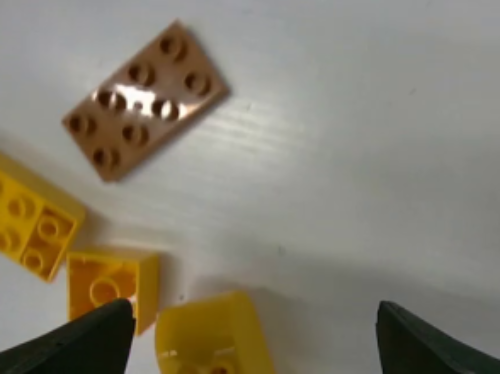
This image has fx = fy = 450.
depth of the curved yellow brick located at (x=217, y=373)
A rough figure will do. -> 6 inches
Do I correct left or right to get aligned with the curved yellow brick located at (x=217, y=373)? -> Left
